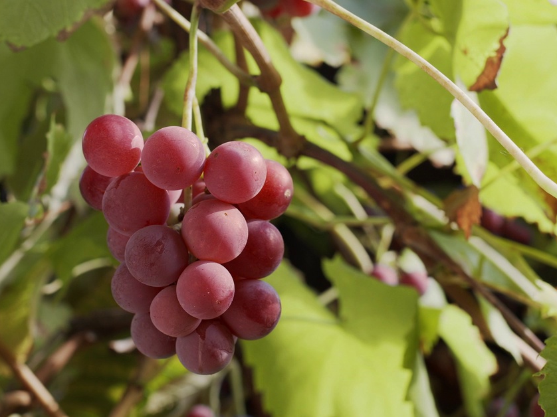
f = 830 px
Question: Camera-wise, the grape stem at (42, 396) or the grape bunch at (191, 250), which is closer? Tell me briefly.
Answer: The grape bunch, I think.

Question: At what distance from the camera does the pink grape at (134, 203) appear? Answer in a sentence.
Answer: The camera is 9 inches from the pink grape at (134, 203).

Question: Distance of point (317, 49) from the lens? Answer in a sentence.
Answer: That's 18 inches.

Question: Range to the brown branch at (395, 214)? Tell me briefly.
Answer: Roughly 14 inches from the viewpoint.

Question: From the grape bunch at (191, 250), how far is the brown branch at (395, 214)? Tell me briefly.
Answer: About 5 inches, straight-line.

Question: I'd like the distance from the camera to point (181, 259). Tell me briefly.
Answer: Somewhere near 9 inches.

